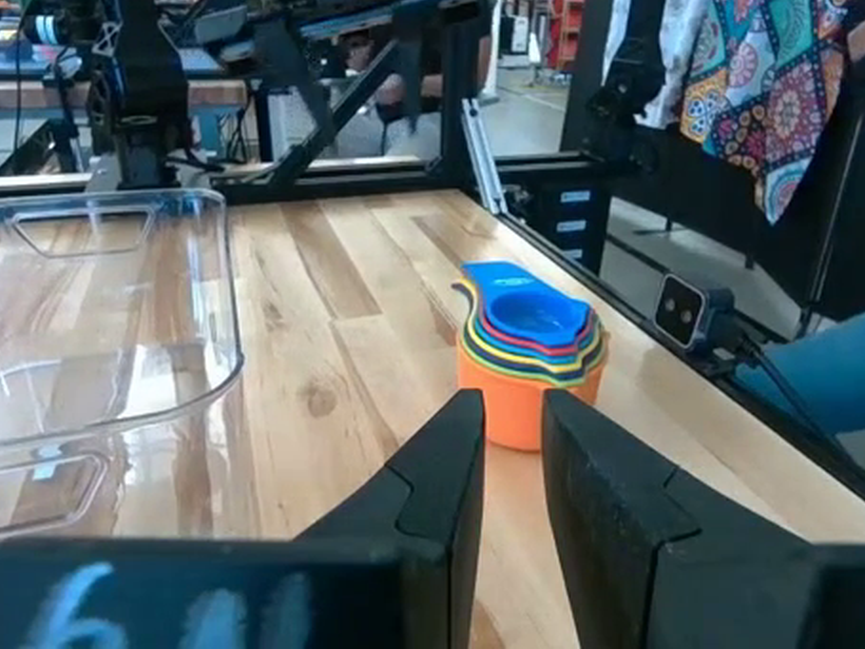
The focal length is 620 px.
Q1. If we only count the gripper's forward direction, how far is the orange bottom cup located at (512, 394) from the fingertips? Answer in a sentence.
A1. Counting only the direction the gripper points, the orange bottom cup located at (512, 394) is ahead of the jaw tips by 7.5 inches.

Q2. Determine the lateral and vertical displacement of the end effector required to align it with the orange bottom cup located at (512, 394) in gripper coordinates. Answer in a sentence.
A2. Move the gripper 0.6 inches to the right and 3.7 inches down.

